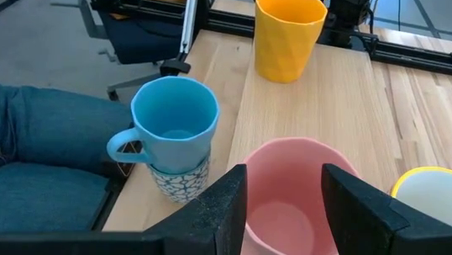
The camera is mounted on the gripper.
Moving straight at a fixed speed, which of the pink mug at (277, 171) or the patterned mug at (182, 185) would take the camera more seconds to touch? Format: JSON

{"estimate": "the patterned mug"}

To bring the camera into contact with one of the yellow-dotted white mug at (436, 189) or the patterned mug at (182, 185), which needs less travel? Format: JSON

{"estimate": "the yellow-dotted white mug"}

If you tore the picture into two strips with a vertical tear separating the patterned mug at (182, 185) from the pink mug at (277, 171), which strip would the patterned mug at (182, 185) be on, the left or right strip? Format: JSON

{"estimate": "left"}

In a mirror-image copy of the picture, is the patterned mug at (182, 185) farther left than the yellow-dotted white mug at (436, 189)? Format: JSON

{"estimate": "no"}

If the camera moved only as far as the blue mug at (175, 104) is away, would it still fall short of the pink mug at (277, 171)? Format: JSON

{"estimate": "no"}

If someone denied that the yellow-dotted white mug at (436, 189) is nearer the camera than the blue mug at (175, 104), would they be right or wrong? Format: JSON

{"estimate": "wrong"}

